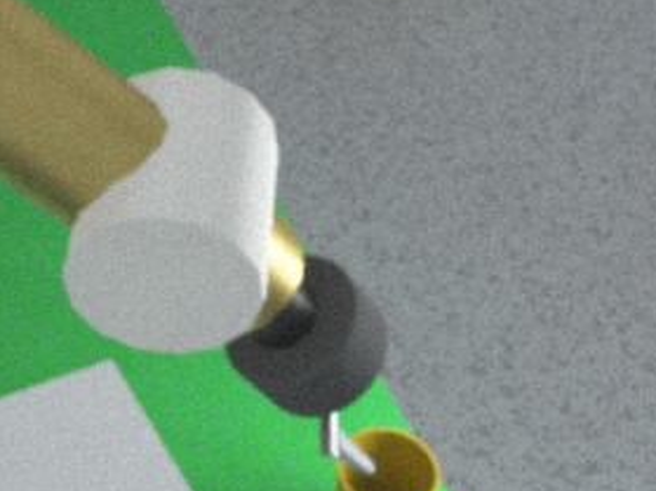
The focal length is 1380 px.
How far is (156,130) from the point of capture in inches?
25.56

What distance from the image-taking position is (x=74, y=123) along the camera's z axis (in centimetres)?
62.7

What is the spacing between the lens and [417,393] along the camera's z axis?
7.247ft

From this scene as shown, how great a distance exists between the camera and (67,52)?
0.635 metres

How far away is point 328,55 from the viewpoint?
2753mm
